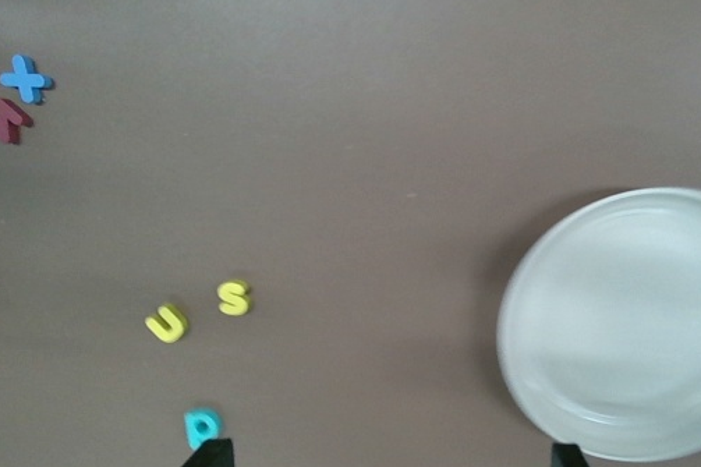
Prompt: How far must you still advance to be level with the yellow letter seen at 232,292 (m)? Leave out the unit.
Response: 0.23

Prompt: Is the target, the yellow letter seen at 232,292, left or right of where the fingers are?
Response: left

Prompt: How far should the fingers shift up or down, in the wrist frame, to be in line with the yellow letter seen at 232,292 (m)? Leave out the unit. Use signs: + is up.
Response: 0.01

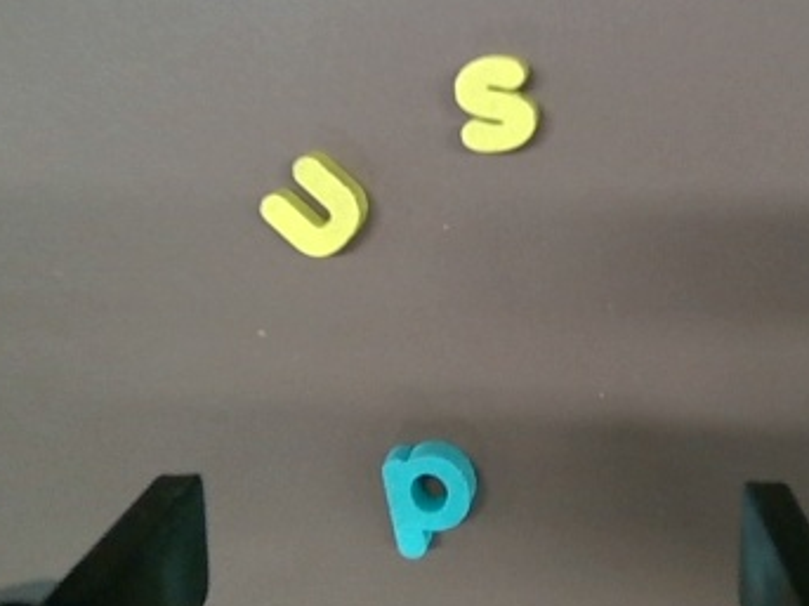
Prompt: How far must you still advance to be level with the yellow letter seen at 505,119 (m)? Leave out the unit.
Response: 0.08

Prompt: How far should the fingers shift up or down, in the wrist frame, to be in line with the yellow letter seen at 505,119 (m)? Leave out the unit. Positive means up.
Response: 0.06

